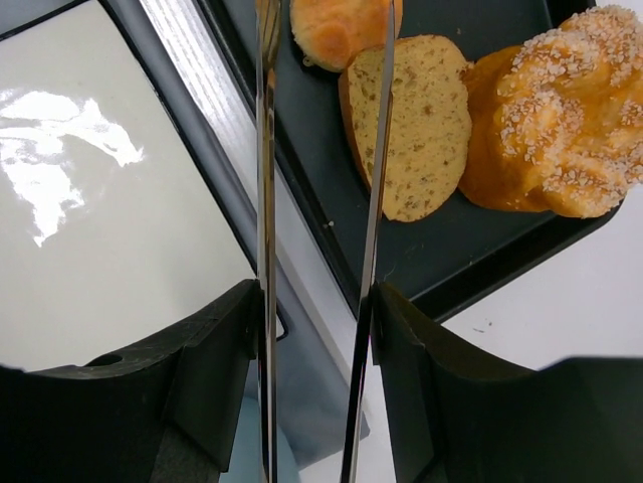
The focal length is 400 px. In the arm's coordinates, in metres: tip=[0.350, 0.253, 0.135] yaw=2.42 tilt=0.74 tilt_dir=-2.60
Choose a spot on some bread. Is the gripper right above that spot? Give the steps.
Bread: at (429, 135)
Spot straight below the gripper: (275, 237)
Gap right in the picture ≈ 0.089 m
Gap up in the picture ≈ 0.065 m
Picture right, in the arm's axes = (cos(yaw), sin(yaw)) = (cos(2.42), sin(2.42)) = (-0.751, 0.661)
Picture up, in the arm's axes = (-sin(yaw), cos(yaw)) = (-0.661, -0.751)
Move = gap right × picture right + gap up × picture up = 0.089 × (-0.751, 0.661) + 0.065 × (-0.661, -0.751) = (-0.110, 0.010) m
Goal = tip + move = (0.350, 0.253) + (-0.110, 0.010) = (0.240, 0.263) m
Length of the move = √((-0.110)² + 0.010²) = 0.110 m
Lined up (within 0.02 m)? 0.110 ≥ 0.02, so no
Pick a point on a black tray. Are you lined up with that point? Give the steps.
Black tray: at (445, 261)
Spot straight below the gripper: (275, 237)
Gap right in the picture ≈ 0.128 m
Gap up in the picture ≈ -0.022 m
Picture right, in the arm's axes = (cos(yaw), sin(yaw)) = (cos(2.42), sin(2.42)) = (-0.751, 0.661)
Picture up, in the arm's axes = (-sin(yaw), cos(yaw)) = (-0.661, -0.751)
Move = gap right × picture right + gap up × picture up = 0.128 × (-0.751, 0.661) + (-0.022) × (-0.661, -0.751) = (-0.082, 0.101) m
Goal = tip + move = (0.350, 0.253) + (-0.082, 0.101) = (0.268, 0.354) m
Length of the move = √((-0.082)² + 0.101²) = 0.130 m
Lined up (within 0.02 m)? 0.130 ≥ 0.02, so no
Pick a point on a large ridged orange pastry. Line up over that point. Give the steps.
Large ridged orange pastry: at (557, 100)
Spot straight below the gripper: (275, 237)
Gap right in the picture ≈ 0.139 m
Gap up in the picture ≈ 0.081 m
Picture right, in the arm's axes = (cos(yaw), sin(yaw)) = (cos(2.42), sin(2.42)) = (-0.751, 0.661)
Picture up, in the arm's axes = (-sin(yaw), cos(yaw)) = (-0.661, -0.751)
Move = gap right × picture right + gap up × picture up = 0.139 × (-0.751, 0.661) + 0.081 × (-0.661, -0.751) = (-0.158, 0.031) m
Goal = tip + move = (0.350, 0.253) + (-0.158, 0.031) = (0.192, 0.284) m
Length of the move = √((-0.158)² + 0.031²) = 0.161 m
Already lined up (within 0.02 m)? 0.161 ≥ 0.02, so no
